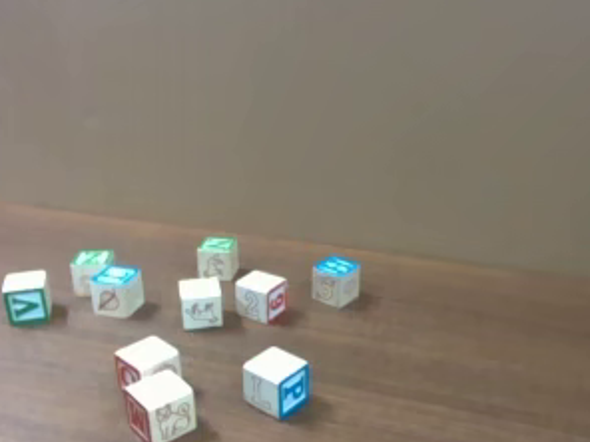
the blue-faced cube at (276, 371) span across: 5 centimetres
